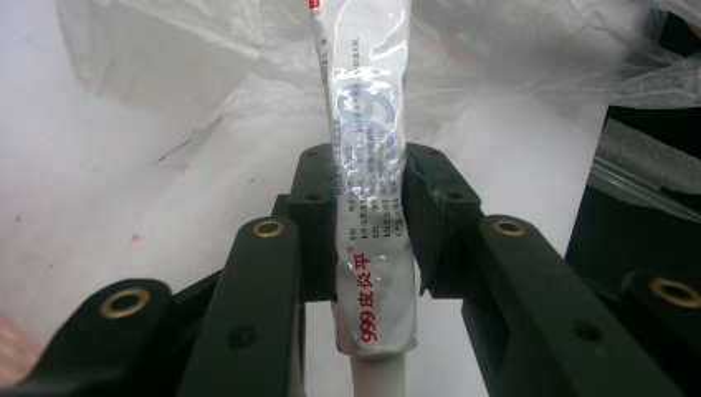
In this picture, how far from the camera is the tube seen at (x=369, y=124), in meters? 0.097
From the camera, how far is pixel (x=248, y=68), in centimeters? 23.4
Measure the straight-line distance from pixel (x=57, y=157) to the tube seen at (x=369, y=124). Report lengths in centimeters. 17.9
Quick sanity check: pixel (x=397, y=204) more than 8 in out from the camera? Nope
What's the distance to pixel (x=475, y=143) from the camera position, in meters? 0.225
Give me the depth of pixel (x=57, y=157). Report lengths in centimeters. 18.4
